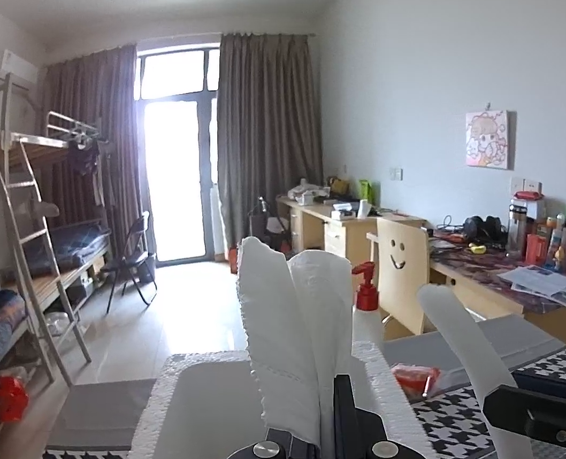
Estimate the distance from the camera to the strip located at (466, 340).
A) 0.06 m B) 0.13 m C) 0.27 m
B)
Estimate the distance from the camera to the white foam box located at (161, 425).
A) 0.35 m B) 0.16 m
B)
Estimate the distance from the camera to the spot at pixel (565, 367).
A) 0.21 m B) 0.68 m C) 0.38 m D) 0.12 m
C)
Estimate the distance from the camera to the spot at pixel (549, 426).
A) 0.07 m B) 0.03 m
A)
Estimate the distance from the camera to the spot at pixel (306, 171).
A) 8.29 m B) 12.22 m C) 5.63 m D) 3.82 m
D)
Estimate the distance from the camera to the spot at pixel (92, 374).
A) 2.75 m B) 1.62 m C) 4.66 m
B)
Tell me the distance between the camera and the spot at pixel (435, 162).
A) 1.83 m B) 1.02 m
A)
